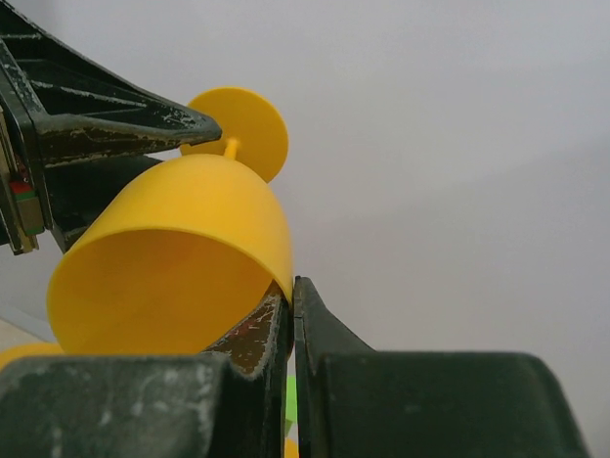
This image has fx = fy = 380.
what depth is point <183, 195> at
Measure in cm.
About 13.8 centimeters
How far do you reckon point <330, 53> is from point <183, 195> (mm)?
About 468 millimeters
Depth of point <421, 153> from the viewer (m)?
About 0.542 meters
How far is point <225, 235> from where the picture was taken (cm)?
About 12.2 centimeters
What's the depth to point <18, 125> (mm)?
About 122 millimeters
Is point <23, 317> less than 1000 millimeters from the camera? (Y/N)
Y
